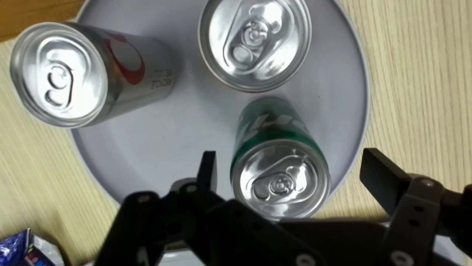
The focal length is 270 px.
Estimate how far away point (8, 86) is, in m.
0.26
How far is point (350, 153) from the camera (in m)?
0.24
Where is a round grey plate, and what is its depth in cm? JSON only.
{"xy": [141, 150], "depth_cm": 26.1}
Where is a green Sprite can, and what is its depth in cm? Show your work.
Position in the image: (281, 179)
Opposite edges: (231, 163), (322, 153)
Span in the image = √((322 - 231)² + (163 - 153)²) = 92 px
True span ≈ 5.0 cm
Depth = focal length × true span / span in the image = 270 × 5.0 / 92 = 14.7 cm
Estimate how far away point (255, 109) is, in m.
0.21
